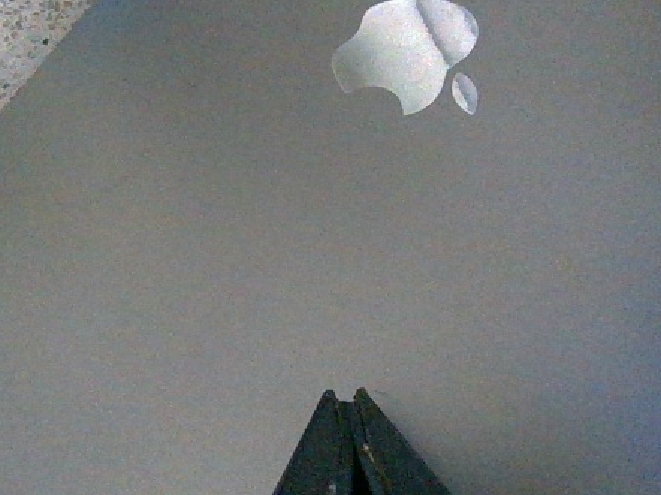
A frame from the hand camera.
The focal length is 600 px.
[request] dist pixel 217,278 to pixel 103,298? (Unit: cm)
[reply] roughly 3.7 centimetres
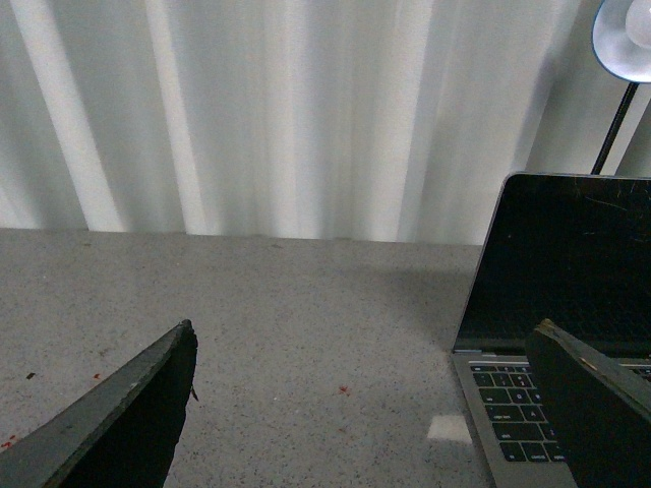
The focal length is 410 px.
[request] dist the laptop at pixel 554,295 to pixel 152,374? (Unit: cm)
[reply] roughly 40.2 centimetres
